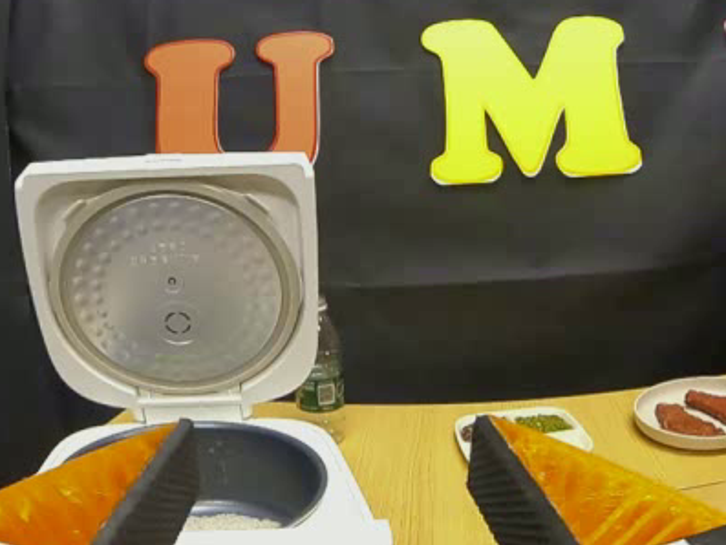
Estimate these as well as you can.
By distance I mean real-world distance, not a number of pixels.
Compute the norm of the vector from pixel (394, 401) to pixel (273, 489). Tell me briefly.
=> Around 21.3 inches.
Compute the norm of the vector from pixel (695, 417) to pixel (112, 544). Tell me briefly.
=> Around 30.7 inches.
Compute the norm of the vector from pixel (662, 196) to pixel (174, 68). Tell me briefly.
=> Around 34.6 inches.
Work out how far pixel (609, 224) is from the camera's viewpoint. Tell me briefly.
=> About 35.5 inches.
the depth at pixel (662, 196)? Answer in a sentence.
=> It's 34.8 inches away.
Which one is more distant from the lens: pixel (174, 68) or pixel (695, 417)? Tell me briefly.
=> pixel (174, 68)
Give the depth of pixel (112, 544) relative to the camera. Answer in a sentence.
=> Its depth is about 3.6 inches.
